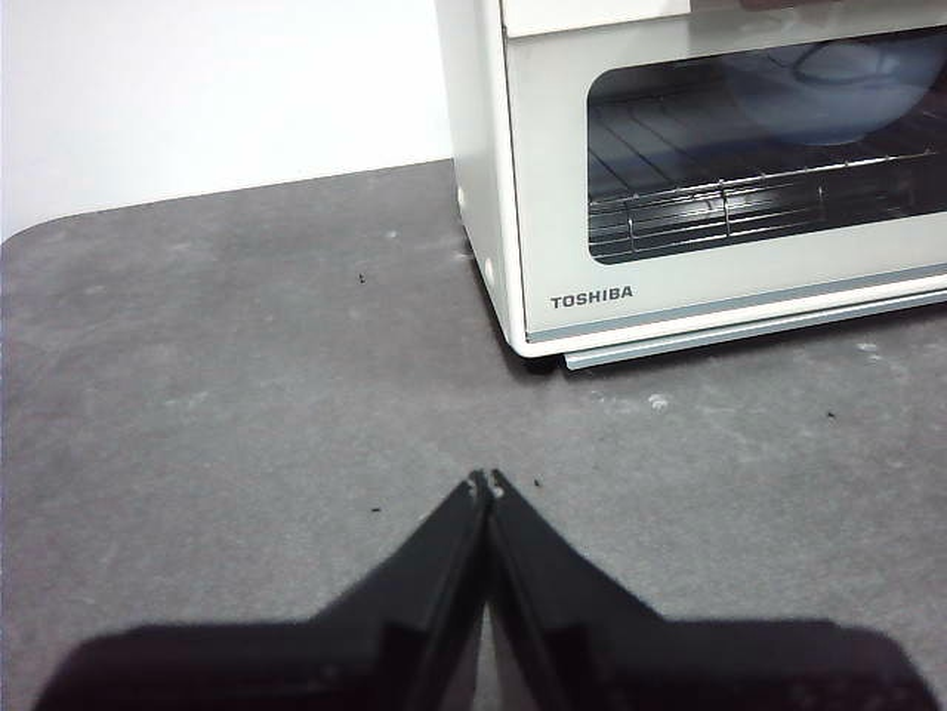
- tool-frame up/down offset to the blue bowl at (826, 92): up by 3.0 inches
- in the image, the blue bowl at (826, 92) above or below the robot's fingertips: above
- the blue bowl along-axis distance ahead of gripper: 8.5 inches
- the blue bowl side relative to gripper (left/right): right
